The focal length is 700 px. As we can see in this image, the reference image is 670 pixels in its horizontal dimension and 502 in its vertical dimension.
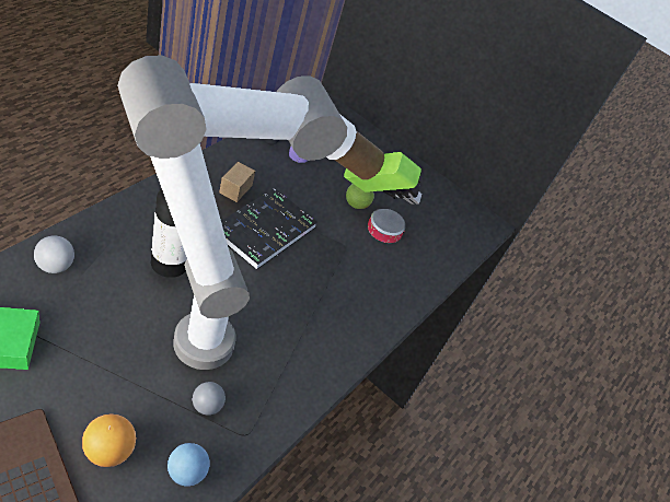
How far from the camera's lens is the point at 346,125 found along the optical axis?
1063 mm

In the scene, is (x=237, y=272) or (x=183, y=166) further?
(x=237, y=272)

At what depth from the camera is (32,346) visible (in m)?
1.22

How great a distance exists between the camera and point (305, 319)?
1422mm

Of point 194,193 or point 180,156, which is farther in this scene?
point 194,193

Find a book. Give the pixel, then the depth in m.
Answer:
(266,228), 1.536 m

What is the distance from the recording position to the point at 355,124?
1.90 m

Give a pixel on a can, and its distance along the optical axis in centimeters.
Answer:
(387, 225), 161.7 centimeters

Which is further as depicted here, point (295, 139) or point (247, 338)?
point (247, 338)

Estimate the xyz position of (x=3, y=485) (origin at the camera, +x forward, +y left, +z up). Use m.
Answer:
(1.063, 0.502, -0.355)

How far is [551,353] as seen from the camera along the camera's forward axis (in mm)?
2794

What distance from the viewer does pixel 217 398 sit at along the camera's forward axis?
1201 millimetres

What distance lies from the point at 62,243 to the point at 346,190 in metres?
0.68

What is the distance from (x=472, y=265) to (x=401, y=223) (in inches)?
7.73

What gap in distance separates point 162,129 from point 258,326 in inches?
24.86

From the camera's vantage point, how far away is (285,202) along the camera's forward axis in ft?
5.26

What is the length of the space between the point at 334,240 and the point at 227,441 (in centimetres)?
55.3

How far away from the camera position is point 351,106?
193.6cm

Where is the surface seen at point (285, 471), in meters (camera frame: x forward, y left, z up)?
(2.192, 0.156, -0.691)

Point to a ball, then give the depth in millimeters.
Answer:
(54,254), 1299 millimeters
